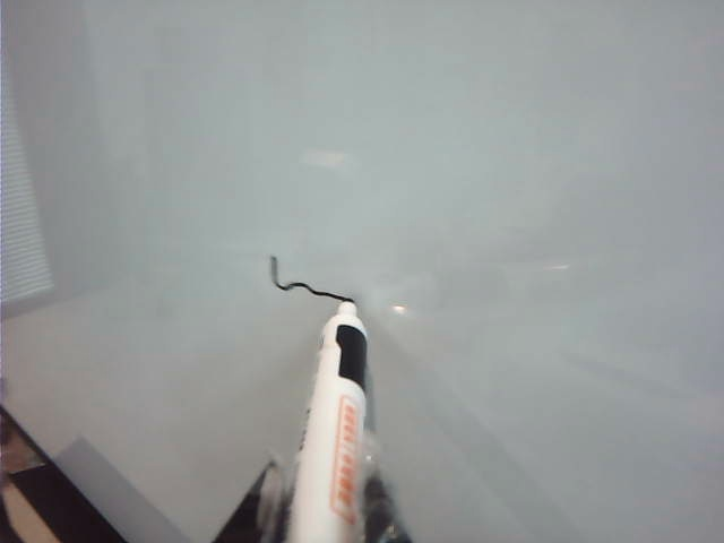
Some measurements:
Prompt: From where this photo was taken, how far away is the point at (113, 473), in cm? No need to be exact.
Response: 39

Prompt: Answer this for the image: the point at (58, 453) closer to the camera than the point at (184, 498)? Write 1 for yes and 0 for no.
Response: 0

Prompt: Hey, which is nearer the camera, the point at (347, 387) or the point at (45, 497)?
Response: point at (347, 387)

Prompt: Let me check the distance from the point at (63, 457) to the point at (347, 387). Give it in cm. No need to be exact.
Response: 42

